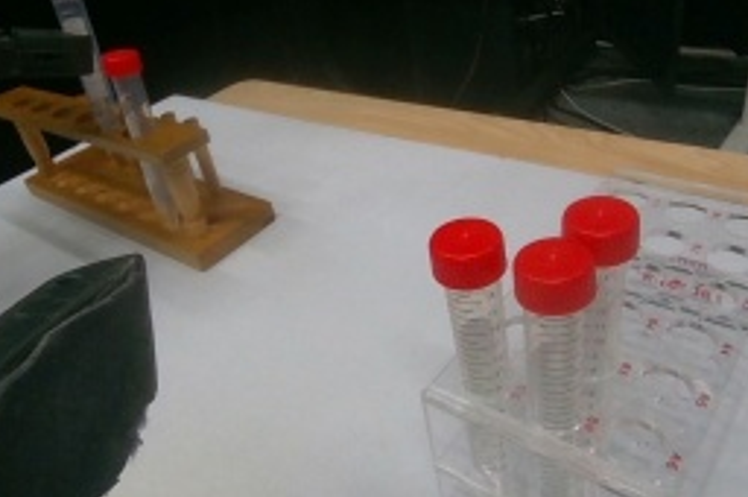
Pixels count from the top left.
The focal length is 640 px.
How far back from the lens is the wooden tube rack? roughly 50.8 centimetres
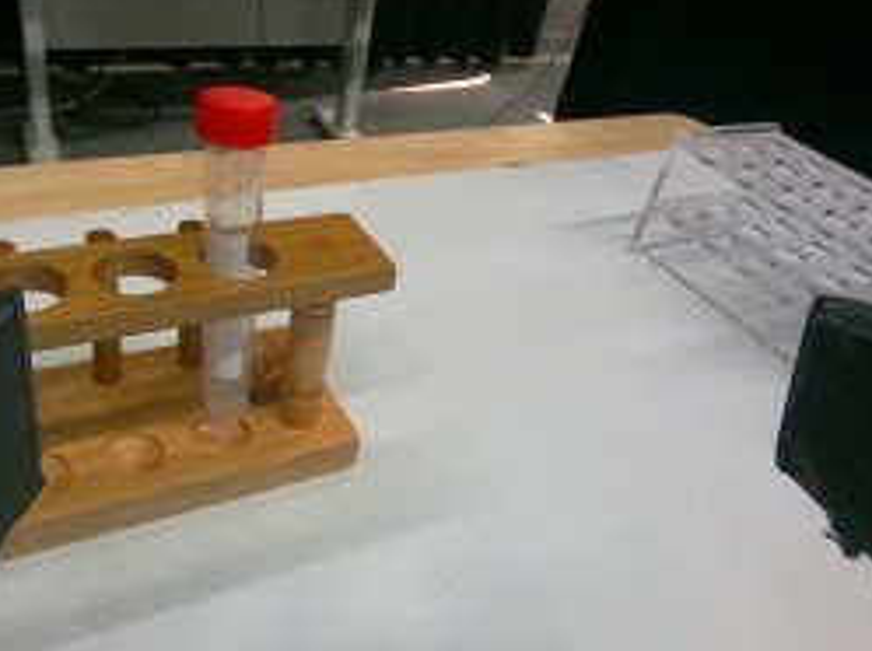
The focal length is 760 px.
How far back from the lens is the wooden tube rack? roughly 24.3 centimetres
